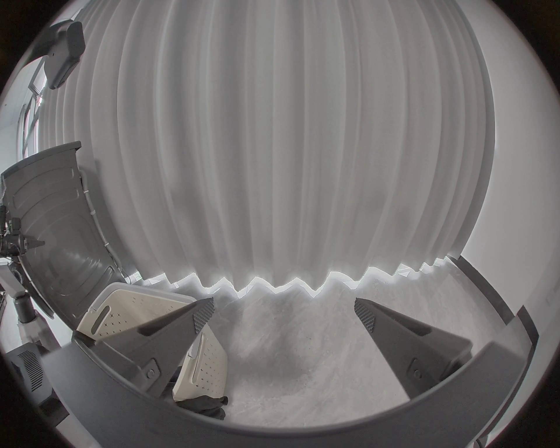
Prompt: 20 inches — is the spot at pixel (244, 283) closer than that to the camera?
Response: no

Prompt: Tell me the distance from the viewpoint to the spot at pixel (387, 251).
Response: approximately 27.7 inches

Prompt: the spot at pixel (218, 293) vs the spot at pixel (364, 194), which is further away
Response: the spot at pixel (218, 293)

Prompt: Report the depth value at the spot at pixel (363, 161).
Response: approximately 20.1 inches

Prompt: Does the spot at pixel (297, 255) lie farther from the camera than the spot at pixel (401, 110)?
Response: yes

